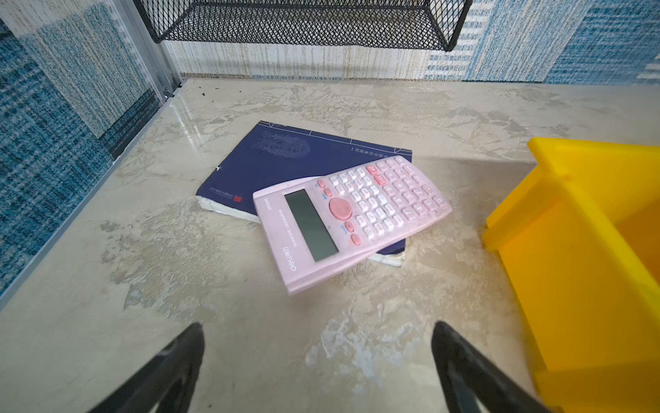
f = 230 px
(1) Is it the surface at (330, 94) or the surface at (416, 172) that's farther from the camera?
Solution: The surface at (330, 94)
